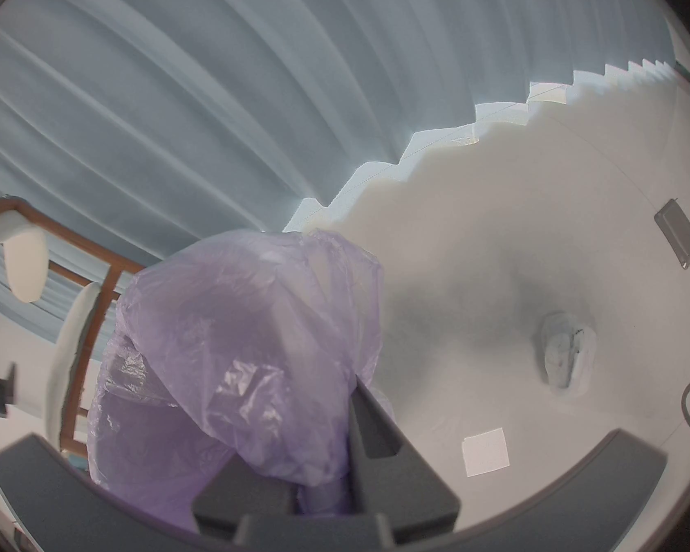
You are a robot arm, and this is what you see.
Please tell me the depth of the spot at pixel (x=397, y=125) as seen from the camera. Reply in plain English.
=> From where the picture was taken, the spot at pixel (x=397, y=125) is about 0.443 m away.
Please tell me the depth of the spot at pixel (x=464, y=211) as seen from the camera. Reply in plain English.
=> From where the picture was taken, the spot at pixel (x=464, y=211) is about 0.382 m away.
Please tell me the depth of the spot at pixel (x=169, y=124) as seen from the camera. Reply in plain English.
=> From where the picture was taken, the spot at pixel (x=169, y=124) is about 0.314 m away.
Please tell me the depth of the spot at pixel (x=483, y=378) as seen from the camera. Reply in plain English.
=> From where the picture was taken, the spot at pixel (x=483, y=378) is about 0.259 m away.
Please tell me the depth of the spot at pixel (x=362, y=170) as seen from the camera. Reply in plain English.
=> From where the picture was taken, the spot at pixel (x=362, y=170) is about 0.575 m away.
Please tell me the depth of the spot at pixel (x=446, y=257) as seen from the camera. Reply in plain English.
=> From where the picture was taken, the spot at pixel (x=446, y=257) is about 0.368 m away.
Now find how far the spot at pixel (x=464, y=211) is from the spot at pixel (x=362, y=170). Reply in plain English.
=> Between the spot at pixel (x=362, y=170) and the spot at pixel (x=464, y=211), the distance is 0.323 m.
